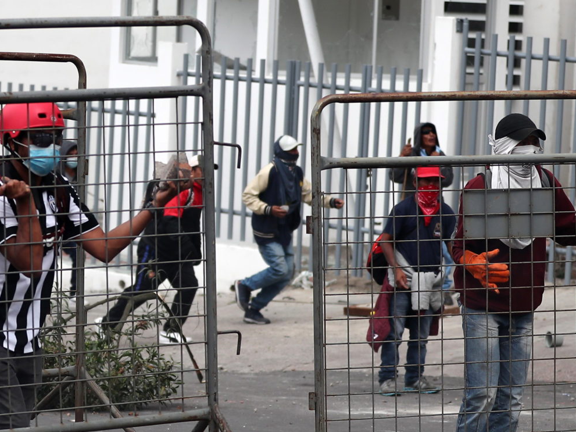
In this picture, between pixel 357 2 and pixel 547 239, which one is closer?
pixel 547 239

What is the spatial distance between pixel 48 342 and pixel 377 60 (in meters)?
17.2

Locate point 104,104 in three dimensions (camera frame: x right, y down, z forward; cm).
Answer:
(-208, -126, 3217)

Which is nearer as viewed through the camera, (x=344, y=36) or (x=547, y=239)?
(x=547, y=239)

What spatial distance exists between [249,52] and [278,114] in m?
4.84

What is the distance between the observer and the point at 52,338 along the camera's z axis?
1790 centimetres

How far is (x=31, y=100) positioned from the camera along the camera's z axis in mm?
12498

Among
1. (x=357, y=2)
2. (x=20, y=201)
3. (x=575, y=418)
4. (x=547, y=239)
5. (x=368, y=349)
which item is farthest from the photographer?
(x=357, y=2)

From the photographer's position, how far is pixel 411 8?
3441cm

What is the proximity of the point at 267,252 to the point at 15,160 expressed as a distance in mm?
14230

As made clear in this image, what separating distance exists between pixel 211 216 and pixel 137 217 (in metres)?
1.29

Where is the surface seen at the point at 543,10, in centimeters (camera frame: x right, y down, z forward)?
(330, -266, 3695)

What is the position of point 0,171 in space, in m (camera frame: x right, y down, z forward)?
(-1.27, -0.20, 12.50)

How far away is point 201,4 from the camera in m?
35.6

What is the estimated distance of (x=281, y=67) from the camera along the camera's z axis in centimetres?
3488

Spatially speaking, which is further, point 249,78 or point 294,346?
point 249,78

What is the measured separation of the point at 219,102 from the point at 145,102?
5.40 ft

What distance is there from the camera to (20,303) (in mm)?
11769

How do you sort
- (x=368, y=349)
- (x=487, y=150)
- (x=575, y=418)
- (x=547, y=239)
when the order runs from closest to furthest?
(x=547, y=239) → (x=575, y=418) → (x=368, y=349) → (x=487, y=150)

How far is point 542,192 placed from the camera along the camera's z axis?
13138mm

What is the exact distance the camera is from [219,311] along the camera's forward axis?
28.8 m

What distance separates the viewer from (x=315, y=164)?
1220 centimetres

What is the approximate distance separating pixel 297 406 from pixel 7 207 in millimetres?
8268
